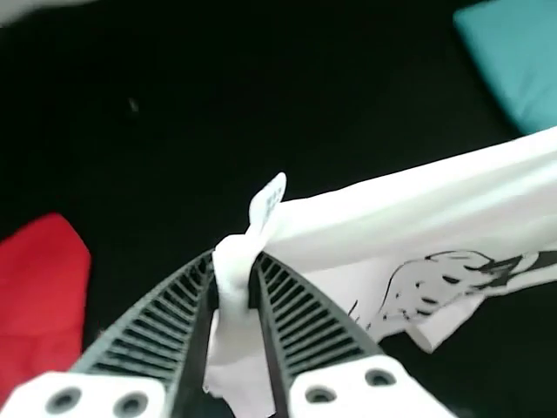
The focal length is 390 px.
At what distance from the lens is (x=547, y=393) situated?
30.3 centimetres

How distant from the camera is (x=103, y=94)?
1.365ft

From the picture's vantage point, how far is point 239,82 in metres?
0.41

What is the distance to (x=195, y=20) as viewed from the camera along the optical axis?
432 millimetres

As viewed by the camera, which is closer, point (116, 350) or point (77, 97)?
point (116, 350)

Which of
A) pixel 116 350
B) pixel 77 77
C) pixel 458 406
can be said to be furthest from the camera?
pixel 77 77

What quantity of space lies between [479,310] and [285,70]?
28.4cm

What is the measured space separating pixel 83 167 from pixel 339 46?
0.944 ft

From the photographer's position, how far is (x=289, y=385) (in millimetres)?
77

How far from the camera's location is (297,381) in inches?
2.96

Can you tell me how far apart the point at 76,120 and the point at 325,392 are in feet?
1.36

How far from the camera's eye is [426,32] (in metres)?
0.41

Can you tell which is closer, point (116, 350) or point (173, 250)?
point (116, 350)

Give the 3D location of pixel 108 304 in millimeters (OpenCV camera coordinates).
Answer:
(-145, 91, 358)

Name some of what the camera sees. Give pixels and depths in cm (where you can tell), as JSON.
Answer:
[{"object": "teal shirt", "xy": [513, 61], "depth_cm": 40.8}, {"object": "red shirt", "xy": [39, 297]}, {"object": "white shirt", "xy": [435, 210]}]

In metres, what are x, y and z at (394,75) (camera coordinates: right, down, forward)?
(0.125, -0.128, 0.396)

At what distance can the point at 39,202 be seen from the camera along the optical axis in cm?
39.0

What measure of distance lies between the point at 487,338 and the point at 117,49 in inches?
17.71
